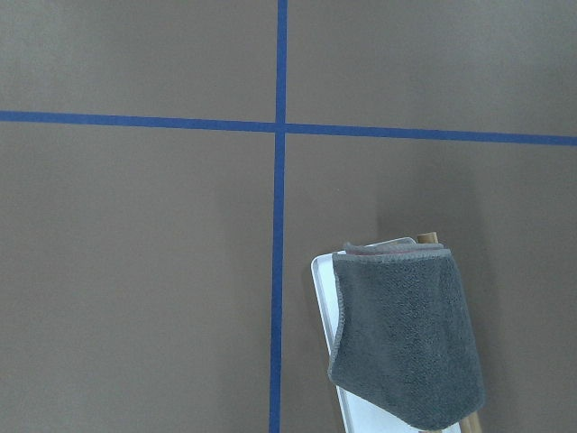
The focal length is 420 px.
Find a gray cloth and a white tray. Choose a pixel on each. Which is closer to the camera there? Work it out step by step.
Gray cloth: pixel (406, 355), depth ≈ 27.3 cm
White tray: pixel (363, 417), depth ≈ 39.1 cm
Depths: 27.3 < 39.1
Closer: gray cloth
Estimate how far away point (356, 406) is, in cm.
39.1
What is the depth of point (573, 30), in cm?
45.8
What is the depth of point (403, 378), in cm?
27.4
